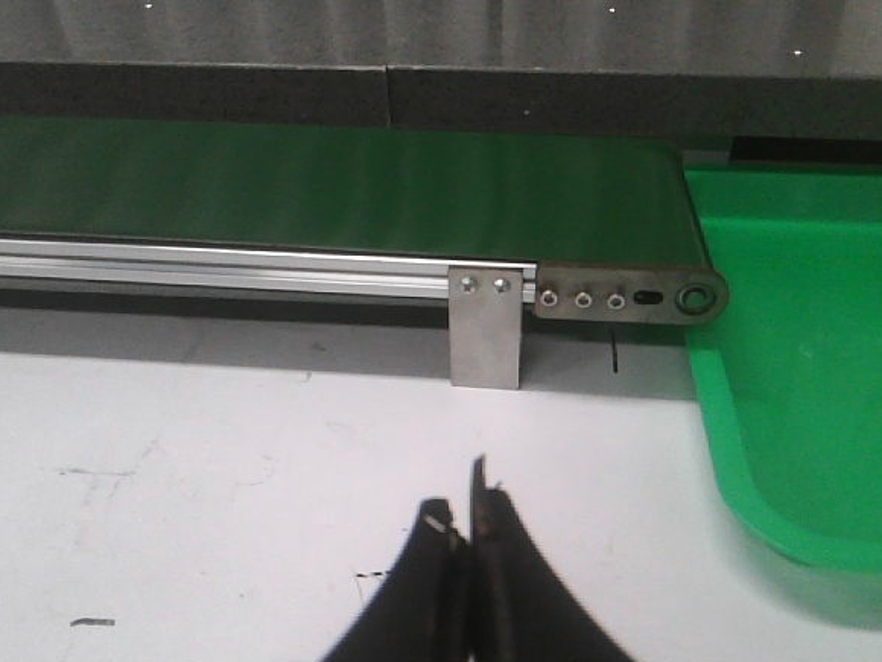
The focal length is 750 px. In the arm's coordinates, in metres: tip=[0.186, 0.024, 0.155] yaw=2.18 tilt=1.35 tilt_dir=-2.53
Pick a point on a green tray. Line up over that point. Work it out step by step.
Green tray: at (823, 396)
Going straight down, the gripper lands: below the image
Offset right in the image ≈ 0.168 m
Offset up in the image ≈ 0.207 m
Image right, in the arm's axes = (cos(yaw), sin(yaw)) = (cos(2.18), sin(2.18)) = (-0.572, 0.820)
Image up, in the arm's axes = (-sin(yaw), cos(yaw)) = (-0.820, -0.572)
Move = offset right * image right + offset up * image up = 0.168 * (-0.572, 0.820) + 0.207 * (-0.820, -0.572) = (-0.266, 0.019) m
New position = tip + move = (0.186, 0.024) + (-0.266, 0.019) = (-0.080, 0.043) m
Length of the move = sqrt((-0.266)^2 + 0.019^2) = 0.267 m
Lined up already (within 0.02 m)? 0.267 >= 0.02, so no
